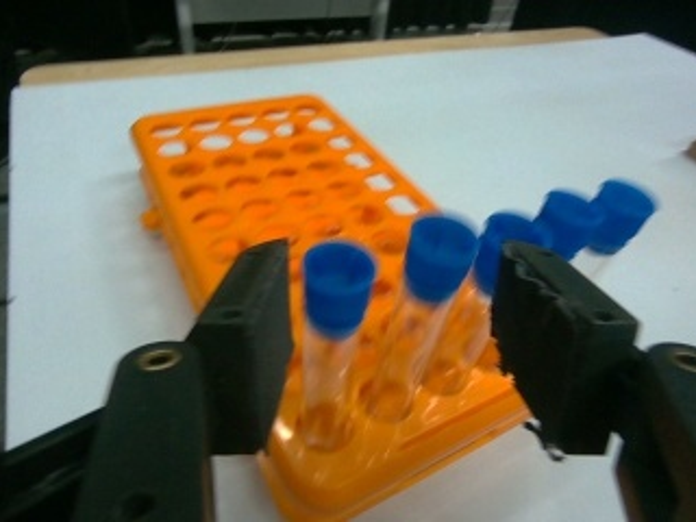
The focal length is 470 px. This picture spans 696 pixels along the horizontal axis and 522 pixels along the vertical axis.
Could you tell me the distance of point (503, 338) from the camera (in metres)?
0.09

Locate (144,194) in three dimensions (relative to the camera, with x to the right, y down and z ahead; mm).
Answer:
(-131, -43, 304)

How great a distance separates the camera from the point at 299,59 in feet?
1.76

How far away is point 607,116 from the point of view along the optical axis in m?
0.47

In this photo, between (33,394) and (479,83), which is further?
(479,83)

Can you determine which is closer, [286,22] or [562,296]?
[562,296]

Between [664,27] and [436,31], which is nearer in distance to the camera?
[664,27]

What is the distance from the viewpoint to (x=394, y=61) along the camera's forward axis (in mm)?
515

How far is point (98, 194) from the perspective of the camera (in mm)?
301

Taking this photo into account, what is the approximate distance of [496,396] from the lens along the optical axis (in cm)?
16.5

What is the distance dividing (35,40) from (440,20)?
1886 millimetres

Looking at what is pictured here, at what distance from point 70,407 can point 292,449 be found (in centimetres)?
11.2

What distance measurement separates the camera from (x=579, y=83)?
52.3 cm

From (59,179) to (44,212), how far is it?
0.04 meters

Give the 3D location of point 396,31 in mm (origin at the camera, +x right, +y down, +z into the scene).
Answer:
(255, -1196, 2454)

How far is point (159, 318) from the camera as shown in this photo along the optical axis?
0.768 feet

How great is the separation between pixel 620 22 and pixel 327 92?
3.894 feet

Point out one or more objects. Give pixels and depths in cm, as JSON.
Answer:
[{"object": "orange rack", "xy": [249, 172], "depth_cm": 24.8}]
